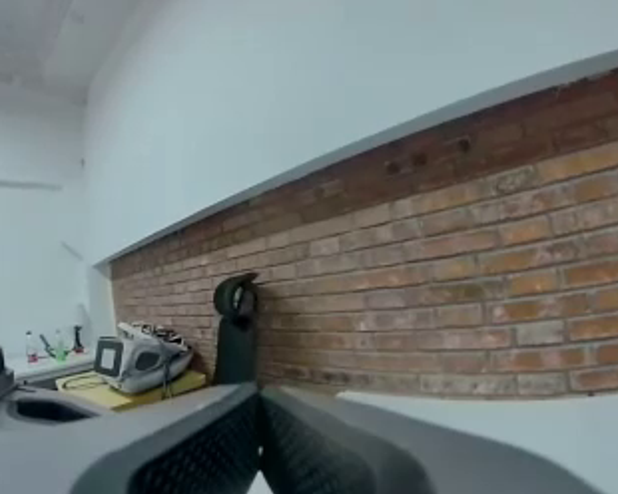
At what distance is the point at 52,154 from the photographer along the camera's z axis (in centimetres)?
191.5

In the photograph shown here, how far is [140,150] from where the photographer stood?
55.67 inches

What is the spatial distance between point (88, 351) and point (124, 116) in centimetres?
165.3

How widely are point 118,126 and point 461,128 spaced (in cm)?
191.1

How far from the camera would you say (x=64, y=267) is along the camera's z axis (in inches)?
74.34

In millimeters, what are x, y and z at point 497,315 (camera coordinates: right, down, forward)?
(452, 163, 664)

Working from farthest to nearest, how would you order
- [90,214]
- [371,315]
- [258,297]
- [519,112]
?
[90,214] → [258,297] → [371,315] → [519,112]

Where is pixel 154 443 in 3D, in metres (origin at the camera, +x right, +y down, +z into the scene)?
(-0.040, 0.052, 0.065)

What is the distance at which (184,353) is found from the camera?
124.8cm

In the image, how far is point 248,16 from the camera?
92.8 centimetres

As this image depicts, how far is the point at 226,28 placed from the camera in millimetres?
997

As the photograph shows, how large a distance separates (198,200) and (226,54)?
0.576 meters

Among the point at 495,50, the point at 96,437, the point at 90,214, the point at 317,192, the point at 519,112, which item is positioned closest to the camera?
the point at 96,437

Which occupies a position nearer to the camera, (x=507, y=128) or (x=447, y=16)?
(x=447, y=16)

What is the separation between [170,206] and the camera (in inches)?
48.37

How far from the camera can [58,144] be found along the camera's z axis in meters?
1.962

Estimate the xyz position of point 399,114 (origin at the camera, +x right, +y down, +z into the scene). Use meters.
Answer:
(0.212, -0.302, 0.653)

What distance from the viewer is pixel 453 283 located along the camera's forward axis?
2.385 ft

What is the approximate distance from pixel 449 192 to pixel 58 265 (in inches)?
99.95

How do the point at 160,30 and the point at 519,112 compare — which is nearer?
the point at 519,112

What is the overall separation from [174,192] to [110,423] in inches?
50.60

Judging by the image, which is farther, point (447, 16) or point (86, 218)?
point (86, 218)

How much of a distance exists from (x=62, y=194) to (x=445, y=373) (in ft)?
9.011
